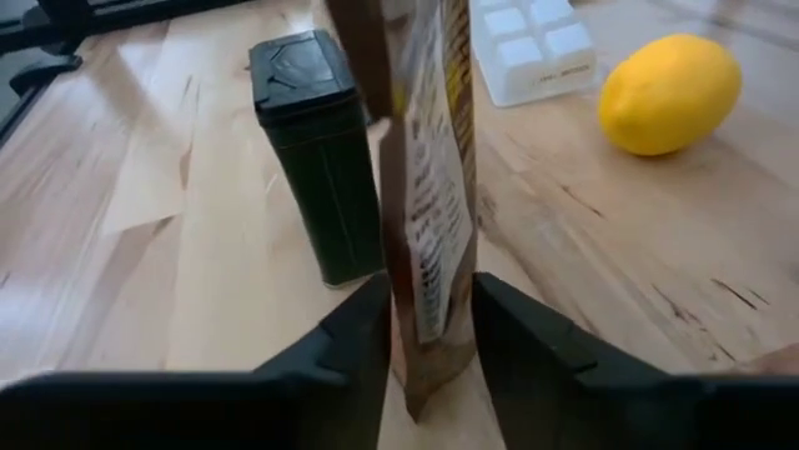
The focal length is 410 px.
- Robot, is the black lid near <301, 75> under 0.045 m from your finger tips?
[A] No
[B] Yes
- [A]
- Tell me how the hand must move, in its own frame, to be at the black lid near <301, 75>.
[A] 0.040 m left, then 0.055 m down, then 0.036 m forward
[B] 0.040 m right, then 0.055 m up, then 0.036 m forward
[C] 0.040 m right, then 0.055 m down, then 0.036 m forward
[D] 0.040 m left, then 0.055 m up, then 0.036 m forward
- [D]
